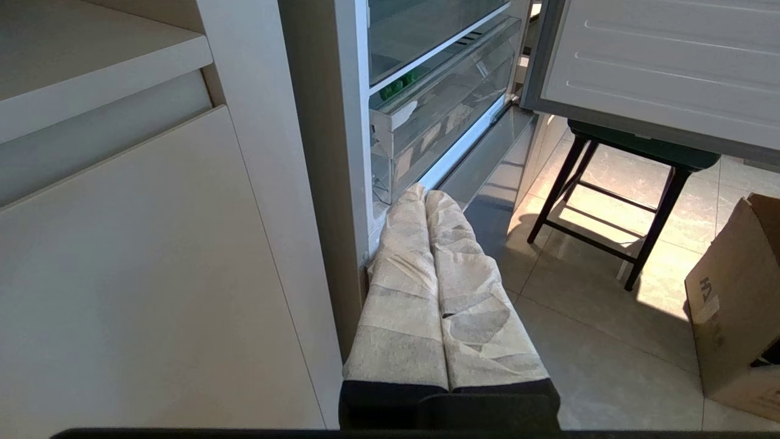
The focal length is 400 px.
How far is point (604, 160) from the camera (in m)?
2.00
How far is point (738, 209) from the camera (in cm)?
121.9
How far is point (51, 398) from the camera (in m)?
0.26
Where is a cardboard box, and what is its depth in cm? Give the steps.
Position in the image: (732, 281)
Endpoints: (732, 212), (732, 406)
Span in pixels = 406 - 212 = 194 px
Physical span ~ 57.9 cm
Depth = focal length * physical span / span in pixels = 400 * 57.9 / 194 = 119.4 cm
